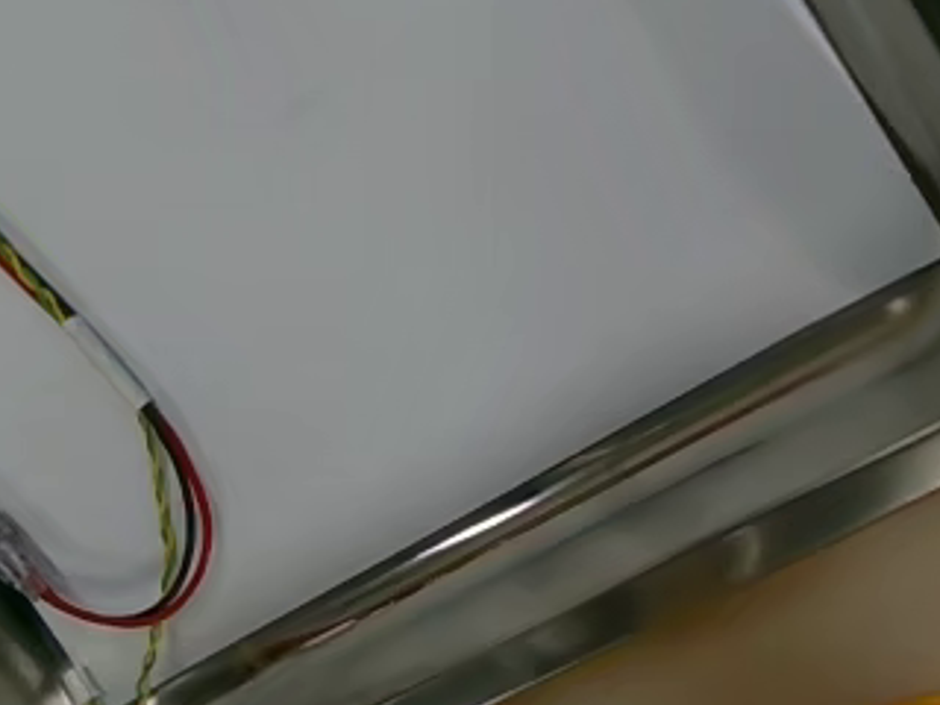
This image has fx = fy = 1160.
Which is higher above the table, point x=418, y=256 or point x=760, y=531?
point x=760, y=531

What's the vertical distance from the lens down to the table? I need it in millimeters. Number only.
219

